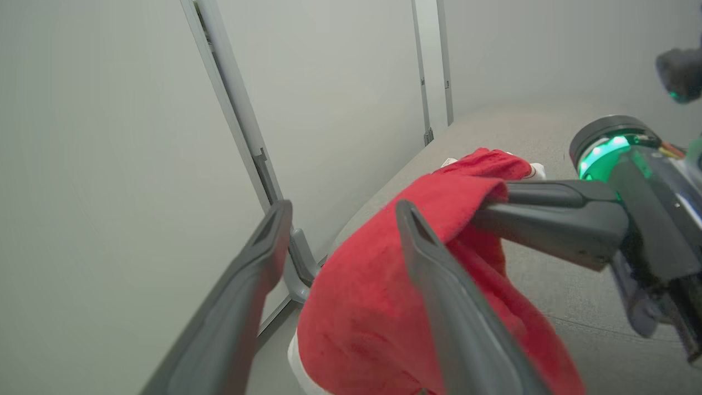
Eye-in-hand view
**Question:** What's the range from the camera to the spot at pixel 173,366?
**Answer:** 5 centimetres

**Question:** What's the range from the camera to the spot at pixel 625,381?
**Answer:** 26 centimetres

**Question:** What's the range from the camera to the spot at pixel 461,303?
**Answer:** 6 centimetres

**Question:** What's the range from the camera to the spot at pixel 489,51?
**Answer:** 116 centimetres

